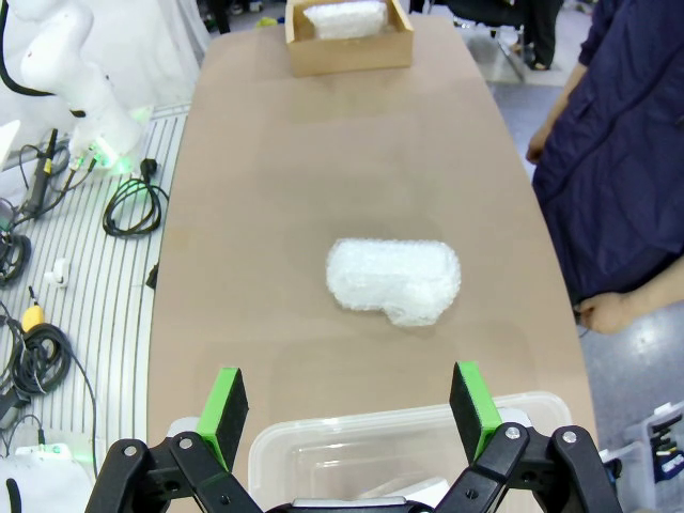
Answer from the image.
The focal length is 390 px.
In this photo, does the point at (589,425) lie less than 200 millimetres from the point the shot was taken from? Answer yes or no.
No
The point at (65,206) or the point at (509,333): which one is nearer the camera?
point at (509,333)
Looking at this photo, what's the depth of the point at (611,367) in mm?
1267
